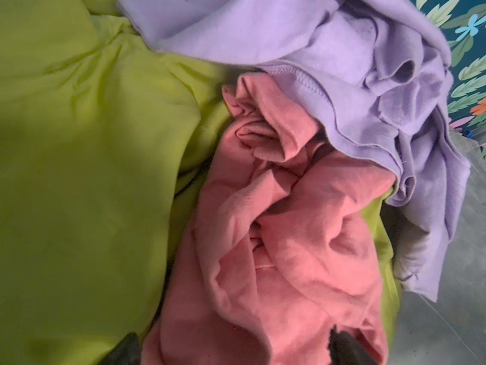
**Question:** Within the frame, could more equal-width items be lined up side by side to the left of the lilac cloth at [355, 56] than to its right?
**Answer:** yes

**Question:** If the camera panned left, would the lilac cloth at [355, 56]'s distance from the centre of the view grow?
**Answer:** yes

